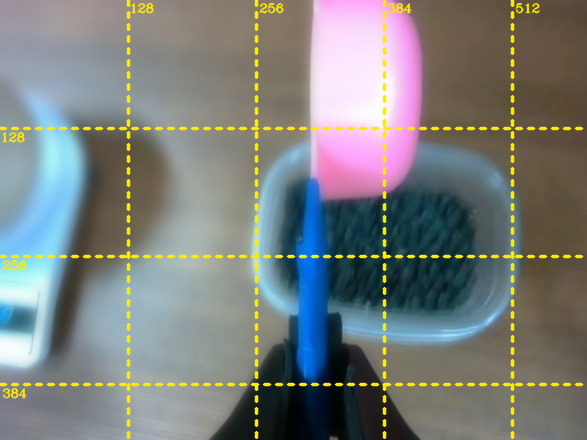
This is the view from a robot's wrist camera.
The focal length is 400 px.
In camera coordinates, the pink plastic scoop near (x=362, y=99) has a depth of 4.8 inches.
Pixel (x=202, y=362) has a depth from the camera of 12.4 inches.
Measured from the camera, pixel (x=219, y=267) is 12.9 inches away.
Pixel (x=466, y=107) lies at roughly 12.7 inches from the camera.
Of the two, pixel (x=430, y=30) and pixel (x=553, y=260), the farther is pixel (x=430, y=30).
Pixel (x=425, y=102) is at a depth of 12.9 inches.
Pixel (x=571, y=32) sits 12.7 inches from the camera.
